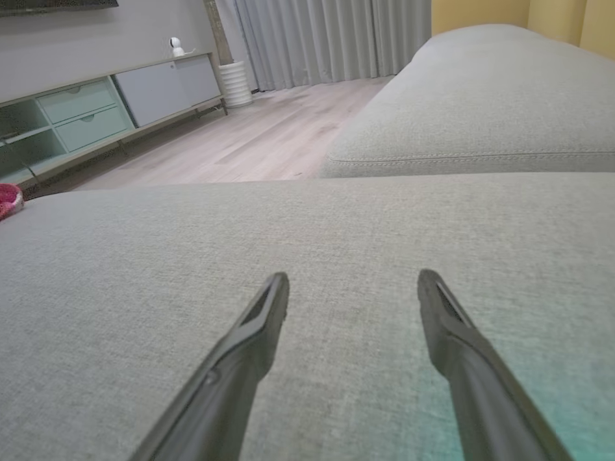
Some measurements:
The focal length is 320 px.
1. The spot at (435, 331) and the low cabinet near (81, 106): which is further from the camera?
the low cabinet near (81, 106)
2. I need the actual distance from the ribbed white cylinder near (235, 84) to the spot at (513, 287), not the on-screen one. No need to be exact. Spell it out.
three hundred thirty-nine centimetres
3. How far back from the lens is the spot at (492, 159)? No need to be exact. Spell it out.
thirty-six centimetres
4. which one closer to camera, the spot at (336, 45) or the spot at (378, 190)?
the spot at (378, 190)
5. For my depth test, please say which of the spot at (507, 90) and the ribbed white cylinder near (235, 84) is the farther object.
the ribbed white cylinder near (235, 84)
